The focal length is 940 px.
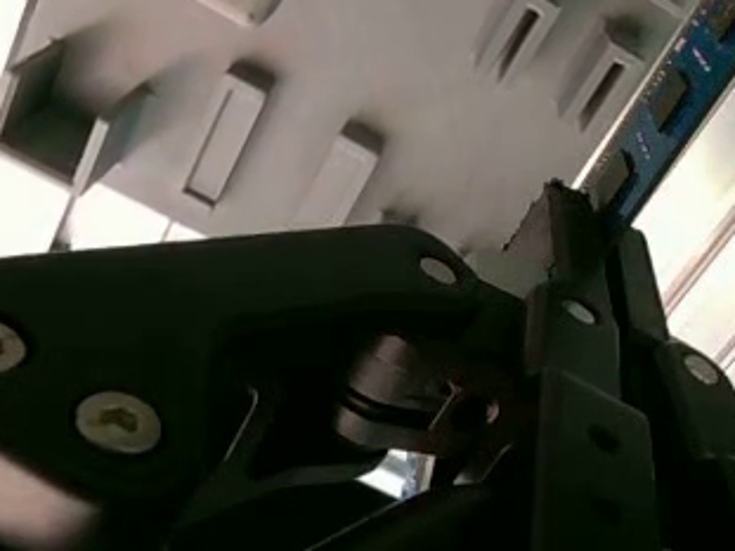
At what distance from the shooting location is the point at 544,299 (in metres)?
0.121

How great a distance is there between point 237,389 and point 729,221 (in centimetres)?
31.9

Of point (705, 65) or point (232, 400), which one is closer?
point (232, 400)

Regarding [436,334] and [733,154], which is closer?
[436,334]

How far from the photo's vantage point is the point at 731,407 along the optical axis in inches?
4.69

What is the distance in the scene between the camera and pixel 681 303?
0.393 metres

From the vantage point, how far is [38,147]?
36.6cm

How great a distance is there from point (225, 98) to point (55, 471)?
0.302 meters

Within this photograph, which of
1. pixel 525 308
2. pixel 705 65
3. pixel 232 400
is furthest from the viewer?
pixel 705 65

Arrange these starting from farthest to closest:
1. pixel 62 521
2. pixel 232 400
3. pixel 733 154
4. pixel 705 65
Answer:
pixel 733 154 → pixel 705 65 → pixel 232 400 → pixel 62 521

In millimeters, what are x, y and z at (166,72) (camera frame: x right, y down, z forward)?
(-74, -76, 374)

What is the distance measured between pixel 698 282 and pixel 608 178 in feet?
0.819

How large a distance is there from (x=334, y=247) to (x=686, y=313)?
31.7 centimetres

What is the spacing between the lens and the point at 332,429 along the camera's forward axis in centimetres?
11.2

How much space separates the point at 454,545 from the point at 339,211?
0.301 m

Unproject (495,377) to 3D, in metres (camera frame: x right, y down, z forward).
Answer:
(0.016, 0.013, 0.114)

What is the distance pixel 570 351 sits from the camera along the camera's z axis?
0.112m

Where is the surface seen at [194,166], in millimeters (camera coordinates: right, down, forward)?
(-65, -42, 380)

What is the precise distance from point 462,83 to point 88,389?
29.5 cm

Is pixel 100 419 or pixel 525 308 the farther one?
pixel 525 308

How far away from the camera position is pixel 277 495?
0.347ft

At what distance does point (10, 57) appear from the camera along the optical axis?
389mm

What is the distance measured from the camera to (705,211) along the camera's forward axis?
1.222 feet
